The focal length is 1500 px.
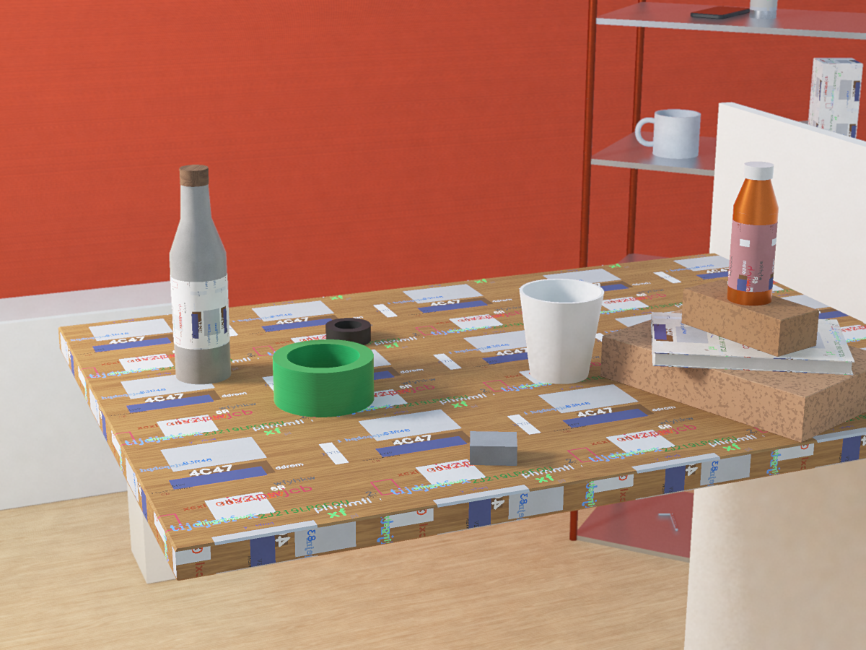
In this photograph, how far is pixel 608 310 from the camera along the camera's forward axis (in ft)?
6.124

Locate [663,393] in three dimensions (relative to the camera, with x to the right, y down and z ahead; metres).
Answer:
(0.243, 0.073, 1.578)

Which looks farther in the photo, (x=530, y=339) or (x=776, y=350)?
(x=530, y=339)

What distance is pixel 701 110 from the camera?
4282mm

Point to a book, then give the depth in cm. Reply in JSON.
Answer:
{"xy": [734, 355], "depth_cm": 151.8}

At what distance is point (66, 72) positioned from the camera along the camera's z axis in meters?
3.637

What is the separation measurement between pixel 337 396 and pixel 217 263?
199 millimetres

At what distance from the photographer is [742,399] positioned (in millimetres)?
1503

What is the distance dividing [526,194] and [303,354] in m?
2.640

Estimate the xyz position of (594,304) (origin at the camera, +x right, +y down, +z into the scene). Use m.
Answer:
(0.171, -0.022, 1.589)

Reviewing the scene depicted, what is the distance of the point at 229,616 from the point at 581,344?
1.463 meters

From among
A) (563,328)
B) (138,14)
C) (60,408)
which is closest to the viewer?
(563,328)

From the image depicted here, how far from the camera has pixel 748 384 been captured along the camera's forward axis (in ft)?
4.901

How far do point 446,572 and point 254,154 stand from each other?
1.352 m

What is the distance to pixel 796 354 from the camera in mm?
1523

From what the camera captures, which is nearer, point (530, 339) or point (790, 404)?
point (790, 404)

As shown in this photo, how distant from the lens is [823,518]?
76.73 inches

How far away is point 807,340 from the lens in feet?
5.041
